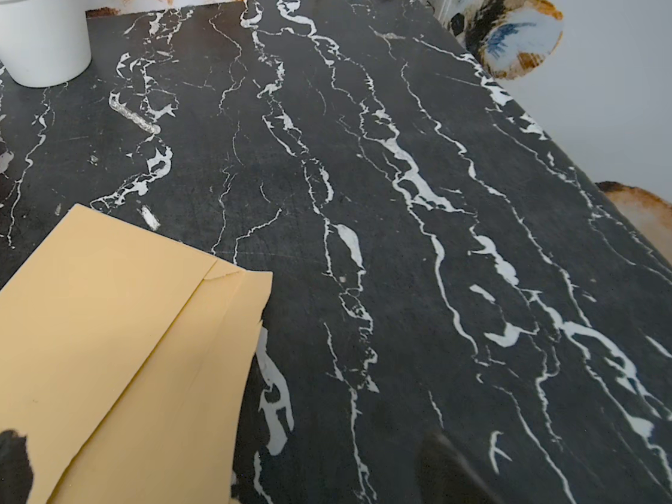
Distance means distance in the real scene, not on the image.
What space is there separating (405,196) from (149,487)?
0.615 feet

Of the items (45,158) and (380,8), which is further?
(380,8)

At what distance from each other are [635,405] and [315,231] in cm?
14.4

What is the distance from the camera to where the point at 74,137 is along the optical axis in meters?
0.232

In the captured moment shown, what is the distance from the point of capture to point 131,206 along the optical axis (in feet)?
0.692

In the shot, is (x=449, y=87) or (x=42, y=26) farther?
(x=449, y=87)

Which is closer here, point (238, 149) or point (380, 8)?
point (238, 149)

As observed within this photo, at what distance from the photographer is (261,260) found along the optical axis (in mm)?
207

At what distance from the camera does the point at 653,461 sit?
0.194m

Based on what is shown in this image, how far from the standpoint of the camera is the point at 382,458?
170 millimetres

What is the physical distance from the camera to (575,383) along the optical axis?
0.673ft

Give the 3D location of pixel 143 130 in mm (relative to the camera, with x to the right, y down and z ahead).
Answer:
(-131, -77, 247)

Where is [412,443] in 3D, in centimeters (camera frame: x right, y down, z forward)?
(2.6, 6.9, 17.6)

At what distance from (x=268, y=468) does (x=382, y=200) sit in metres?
0.145

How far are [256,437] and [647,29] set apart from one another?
32.7 centimetres

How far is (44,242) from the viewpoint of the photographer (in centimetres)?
18.6

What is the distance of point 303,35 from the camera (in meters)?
0.339

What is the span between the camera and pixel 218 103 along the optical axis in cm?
27.4

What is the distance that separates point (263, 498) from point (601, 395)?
0.144 meters

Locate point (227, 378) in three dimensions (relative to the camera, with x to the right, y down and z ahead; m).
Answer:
(-0.047, 0.050, 0.170)

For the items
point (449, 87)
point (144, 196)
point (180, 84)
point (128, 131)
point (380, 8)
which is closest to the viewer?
point (144, 196)

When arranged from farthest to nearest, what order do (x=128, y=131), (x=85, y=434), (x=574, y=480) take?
(x=128, y=131), (x=574, y=480), (x=85, y=434)

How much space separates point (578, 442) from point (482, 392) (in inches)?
1.35
